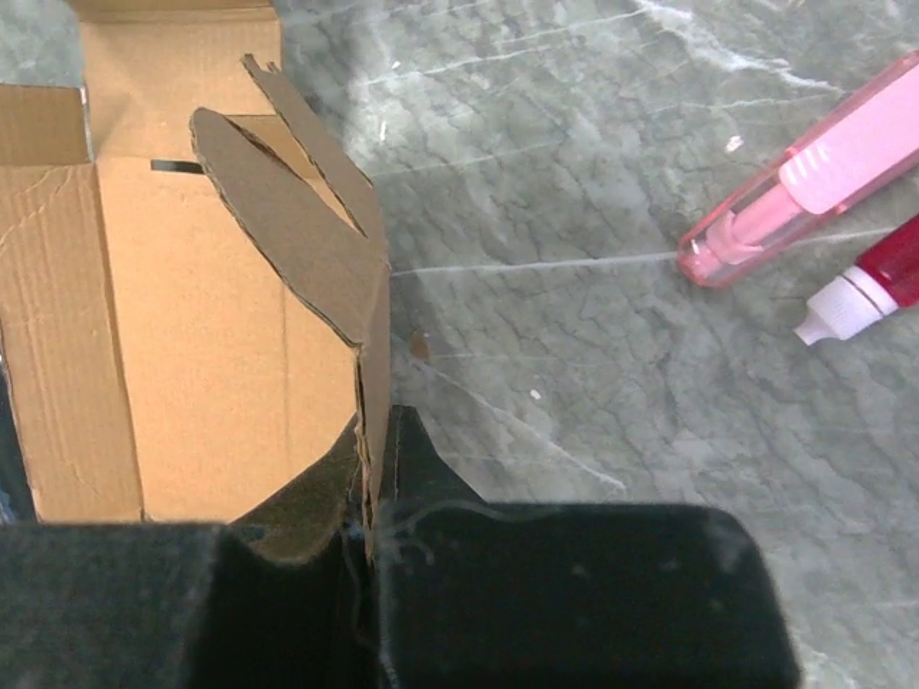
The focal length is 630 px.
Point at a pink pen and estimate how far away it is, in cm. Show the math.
Pixel: (912, 111)
Opposite edges: (801, 138), (849, 207)
Size in the image = √((849 − 801)² + (207 − 138)²) = 84 px
Physical size ≈ 2.4 cm
Depth = focal length × physical size ÷ size in the image = 630 × 2.4 ÷ 84 = 18.0 cm
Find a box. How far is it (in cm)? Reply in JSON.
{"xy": [181, 250], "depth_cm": 26.2}
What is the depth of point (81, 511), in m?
0.296
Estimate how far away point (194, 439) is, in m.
0.288
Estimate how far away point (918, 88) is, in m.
0.169
